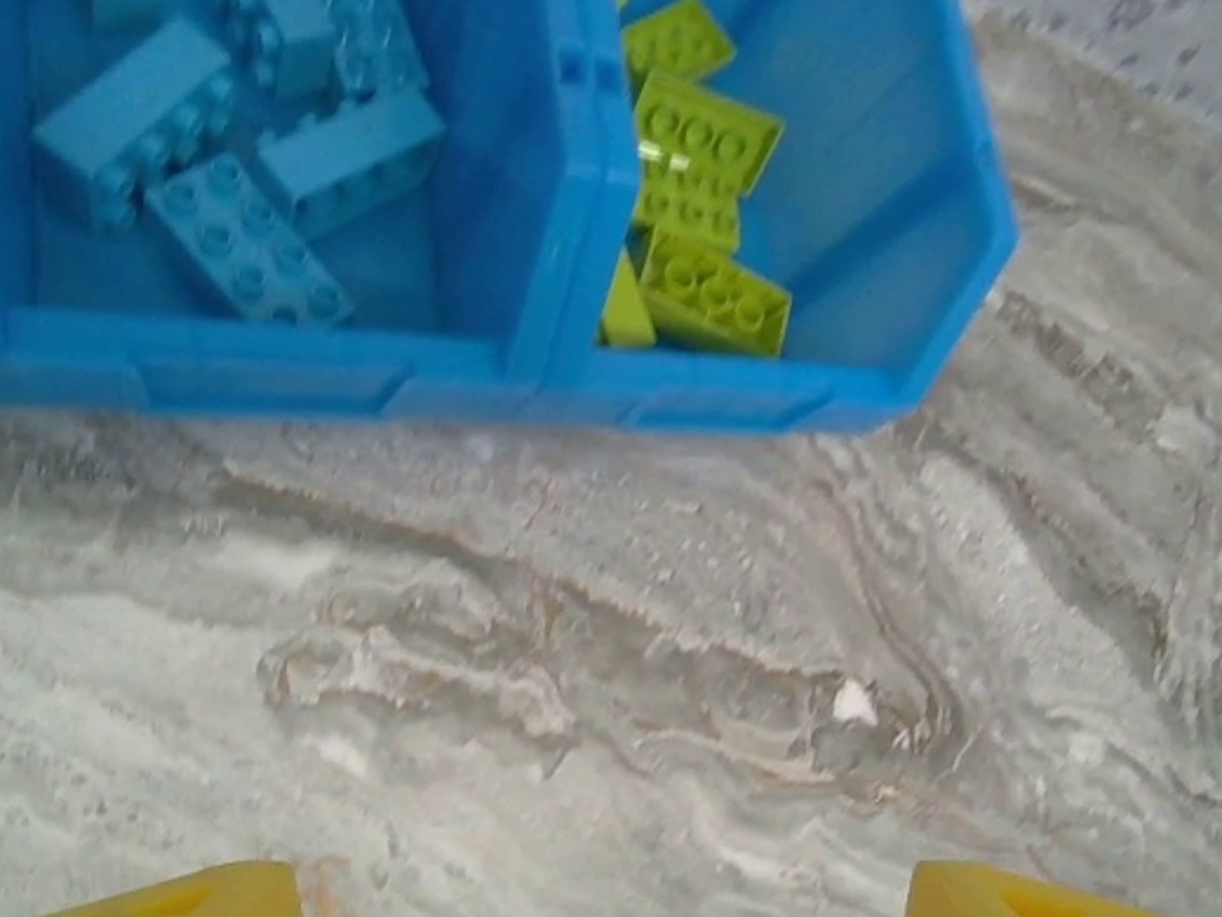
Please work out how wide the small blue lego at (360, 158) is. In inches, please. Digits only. 1.3
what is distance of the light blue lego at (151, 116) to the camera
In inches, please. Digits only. 10.6
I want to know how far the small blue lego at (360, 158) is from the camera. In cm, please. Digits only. 29.6
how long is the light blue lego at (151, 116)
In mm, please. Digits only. 69
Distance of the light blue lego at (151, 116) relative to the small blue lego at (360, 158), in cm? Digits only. 6.1
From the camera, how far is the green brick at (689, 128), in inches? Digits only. 14.8
